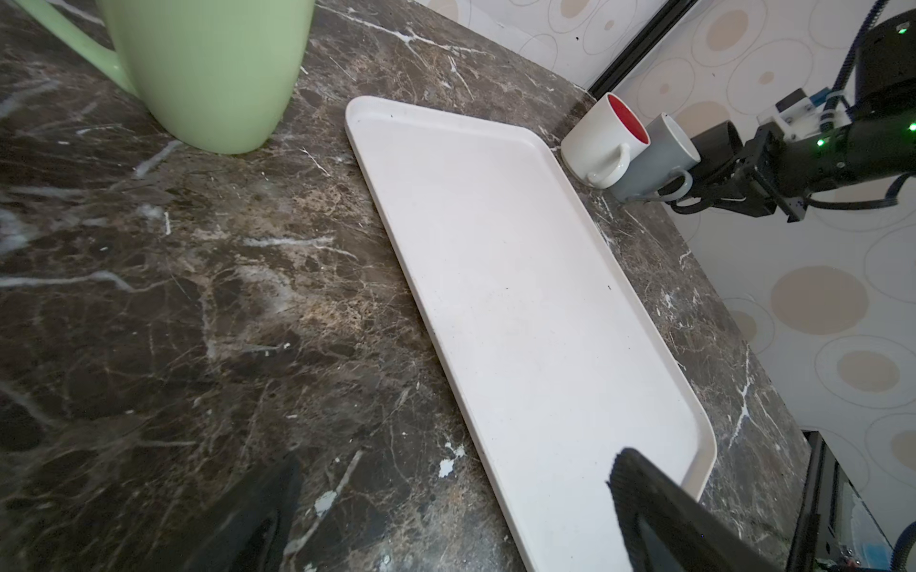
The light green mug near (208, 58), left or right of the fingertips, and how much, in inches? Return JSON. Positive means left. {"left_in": 4.0}
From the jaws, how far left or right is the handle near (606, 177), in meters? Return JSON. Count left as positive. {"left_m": -0.199}
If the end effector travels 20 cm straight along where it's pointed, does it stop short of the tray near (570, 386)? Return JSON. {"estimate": false}
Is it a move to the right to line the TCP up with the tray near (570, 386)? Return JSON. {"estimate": true}
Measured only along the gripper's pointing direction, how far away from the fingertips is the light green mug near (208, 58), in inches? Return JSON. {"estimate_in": 4.0}
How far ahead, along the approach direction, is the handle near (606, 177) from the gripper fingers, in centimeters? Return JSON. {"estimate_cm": 35.8}
